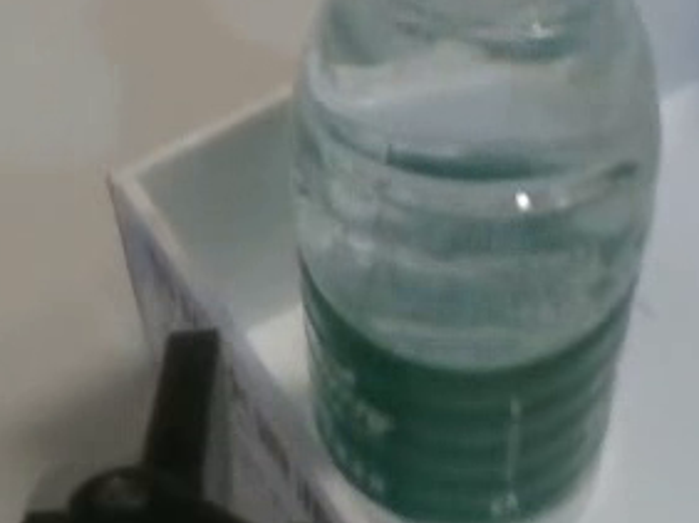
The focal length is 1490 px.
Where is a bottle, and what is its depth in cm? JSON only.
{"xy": [479, 92], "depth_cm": 22.1}
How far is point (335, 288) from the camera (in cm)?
24.5
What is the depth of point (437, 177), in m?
0.23
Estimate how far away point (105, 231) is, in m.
0.38
